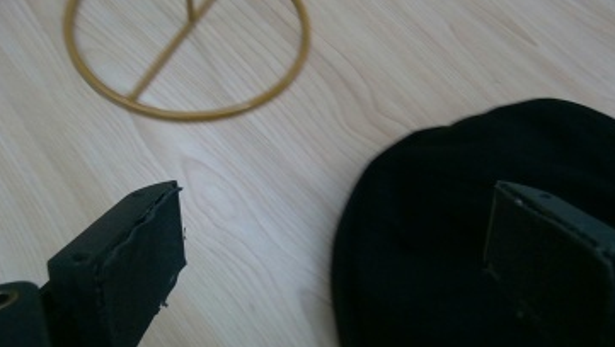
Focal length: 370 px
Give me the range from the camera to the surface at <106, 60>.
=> ~228 mm
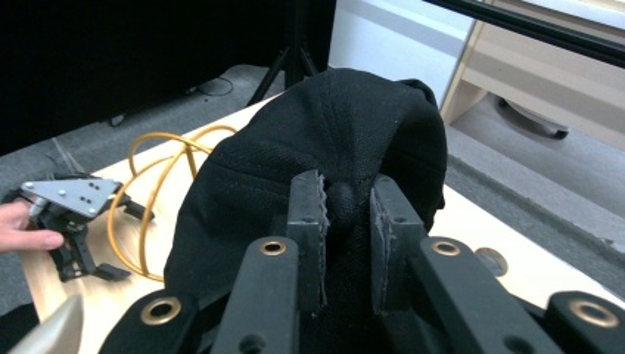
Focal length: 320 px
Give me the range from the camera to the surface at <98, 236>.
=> ~472 mm
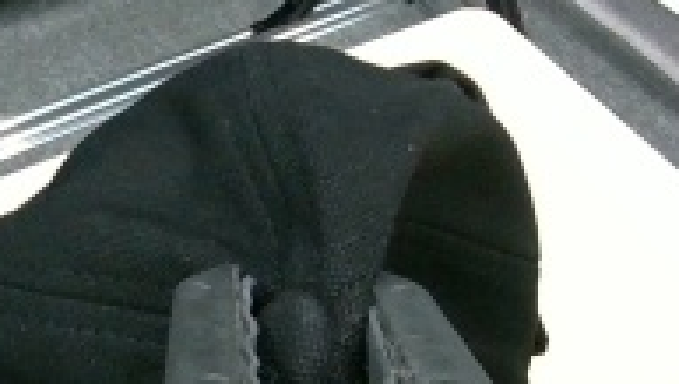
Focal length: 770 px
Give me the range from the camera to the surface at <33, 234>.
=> ~132 mm
